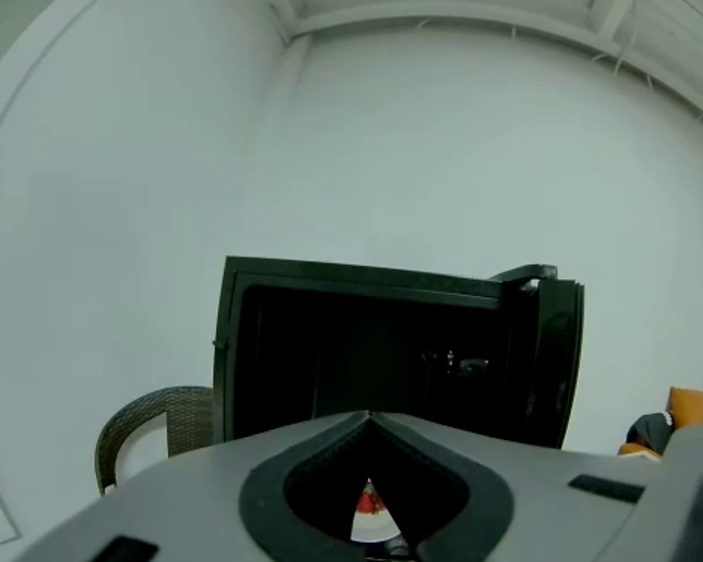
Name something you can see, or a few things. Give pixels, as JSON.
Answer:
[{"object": "plate", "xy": [368, 520]}]

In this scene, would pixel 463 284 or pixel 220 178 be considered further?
pixel 220 178

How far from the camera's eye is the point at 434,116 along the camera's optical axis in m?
0.84

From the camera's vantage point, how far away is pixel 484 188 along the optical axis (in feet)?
2.47

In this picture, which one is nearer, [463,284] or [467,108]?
[463,284]

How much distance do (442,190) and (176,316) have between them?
106.8 cm

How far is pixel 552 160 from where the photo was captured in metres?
0.70

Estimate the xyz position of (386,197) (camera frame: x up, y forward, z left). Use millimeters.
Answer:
(314, 824, -129)

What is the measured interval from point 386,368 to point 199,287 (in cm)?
75.5

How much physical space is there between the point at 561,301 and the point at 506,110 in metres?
1.12

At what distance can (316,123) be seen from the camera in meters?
0.95

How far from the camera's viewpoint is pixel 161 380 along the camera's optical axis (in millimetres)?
618

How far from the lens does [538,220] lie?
691 mm

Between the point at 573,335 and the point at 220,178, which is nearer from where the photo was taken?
the point at 573,335

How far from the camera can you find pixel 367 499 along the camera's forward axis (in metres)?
0.27

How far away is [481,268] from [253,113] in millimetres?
1250

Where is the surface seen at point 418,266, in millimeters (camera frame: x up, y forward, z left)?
(52, 767, -231)

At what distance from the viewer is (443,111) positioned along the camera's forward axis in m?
0.83
